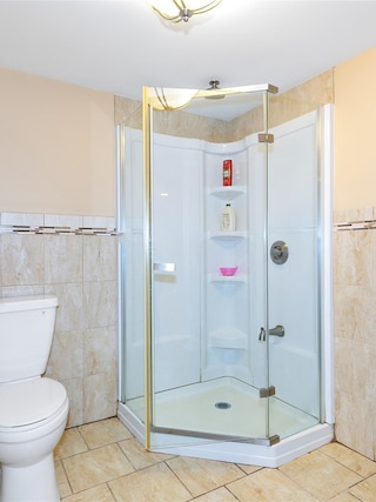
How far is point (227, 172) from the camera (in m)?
2.398
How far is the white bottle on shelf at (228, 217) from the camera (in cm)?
241.0
